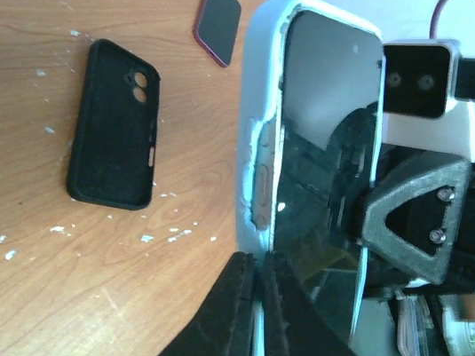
Relative to the jaws, the side-to-side position of the black phone case at (110, 171) is 12 centimeters left.
Measured from the camera, the black phone case at (110, 171) is 29 centimeters away.
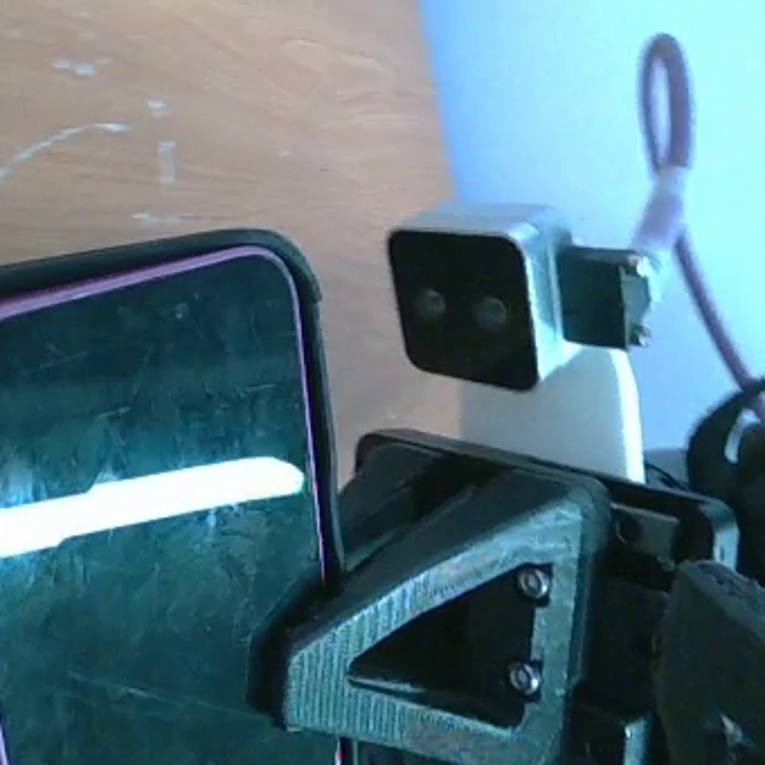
Relative to the jaws, the side-to-side position of the black phone case at (1, 282) is 4 centimeters left.
Measured from the camera, the purple-edged phone at (115, 426) is 13 centimeters away.
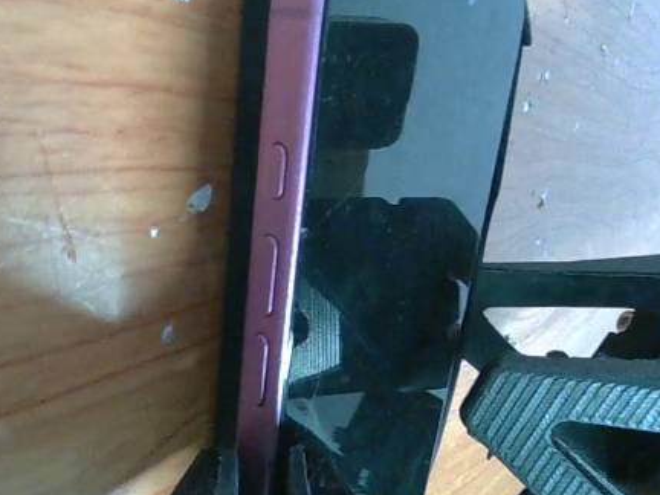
Relative to the jaws, the side-to-side position of the purple-edged phone at (385, 32) is 2 centimeters right.
Measured from the camera, the purple-edged phone at (385, 32) is 9 centimeters away.
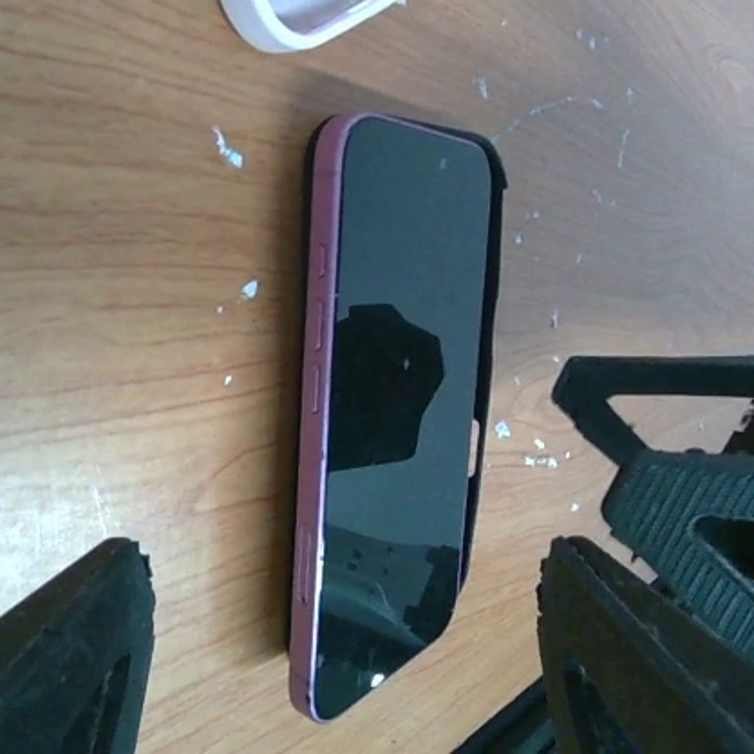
Measured from the camera, the purple-edged phone at (404, 203) is 17 centimeters away.
